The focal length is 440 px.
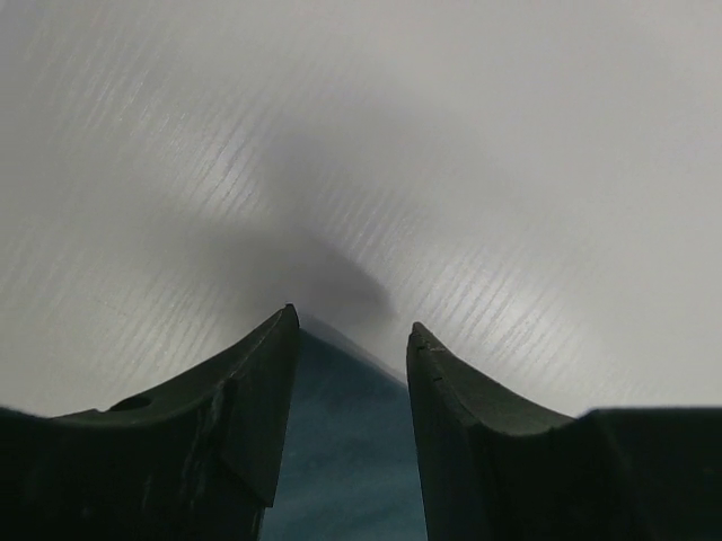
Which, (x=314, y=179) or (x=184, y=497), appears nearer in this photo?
(x=184, y=497)

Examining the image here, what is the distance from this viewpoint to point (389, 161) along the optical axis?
5.98 inches

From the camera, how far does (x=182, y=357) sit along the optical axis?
0.512 ft

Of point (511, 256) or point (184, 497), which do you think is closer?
point (184, 497)

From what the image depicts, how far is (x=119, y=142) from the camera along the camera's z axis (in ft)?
0.453

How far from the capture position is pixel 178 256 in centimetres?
14.8

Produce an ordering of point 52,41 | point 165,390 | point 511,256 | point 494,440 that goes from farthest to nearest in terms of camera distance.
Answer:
1. point 511,256
2. point 52,41
3. point 165,390
4. point 494,440

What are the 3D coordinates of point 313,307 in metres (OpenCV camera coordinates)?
(-0.018, 0.011, 0.159)

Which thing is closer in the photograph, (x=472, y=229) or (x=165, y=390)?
(x=165, y=390)

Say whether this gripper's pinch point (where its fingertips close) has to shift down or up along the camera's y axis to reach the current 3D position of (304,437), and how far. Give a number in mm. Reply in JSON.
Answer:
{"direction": "down", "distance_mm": 43}

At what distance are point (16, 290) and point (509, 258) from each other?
17.1 cm

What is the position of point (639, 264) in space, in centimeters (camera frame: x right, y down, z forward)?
(11.0, -0.5, 17.5)

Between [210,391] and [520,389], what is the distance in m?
0.135

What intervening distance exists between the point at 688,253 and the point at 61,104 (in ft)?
0.765

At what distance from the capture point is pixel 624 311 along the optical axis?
179 millimetres

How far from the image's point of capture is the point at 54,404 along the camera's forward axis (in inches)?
6.03

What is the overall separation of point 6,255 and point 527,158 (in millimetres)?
179

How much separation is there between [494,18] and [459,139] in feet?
0.133

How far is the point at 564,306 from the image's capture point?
174 millimetres

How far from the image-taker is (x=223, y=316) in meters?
0.155

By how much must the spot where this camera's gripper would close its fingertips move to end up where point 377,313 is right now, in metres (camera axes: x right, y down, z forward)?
(0.011, -0.005, 0.014)

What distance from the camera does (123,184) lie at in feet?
0.463

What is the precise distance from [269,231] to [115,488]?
4.19 inches

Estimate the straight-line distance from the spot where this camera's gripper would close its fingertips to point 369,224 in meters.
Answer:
0.038

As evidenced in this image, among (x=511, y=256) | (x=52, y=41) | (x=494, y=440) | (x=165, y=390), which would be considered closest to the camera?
(x=494, y=440)

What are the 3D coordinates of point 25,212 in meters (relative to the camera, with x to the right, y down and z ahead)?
(-0.108, -0.020, 0.139)

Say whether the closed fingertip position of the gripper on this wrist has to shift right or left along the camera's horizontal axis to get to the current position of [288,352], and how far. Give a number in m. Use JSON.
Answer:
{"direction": "left", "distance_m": 0.020}
